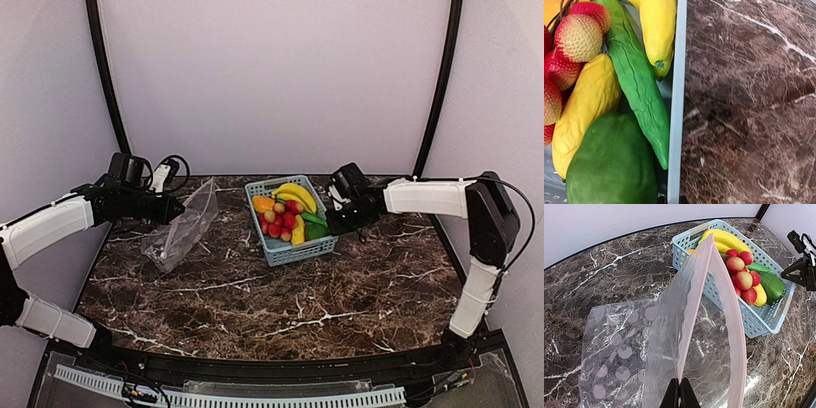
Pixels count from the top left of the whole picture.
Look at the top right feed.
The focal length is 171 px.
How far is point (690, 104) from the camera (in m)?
0.17
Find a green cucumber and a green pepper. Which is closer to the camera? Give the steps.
Green cucumber: at (636, 86), depth ≈ 11.7 cm
Green pepper: at (612, 181), depth ≈ 9.7 cm
Comparison: 9.7 < 11.7
Closer to the camera: green pepper
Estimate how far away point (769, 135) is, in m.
0.17
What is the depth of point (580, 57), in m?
0.11
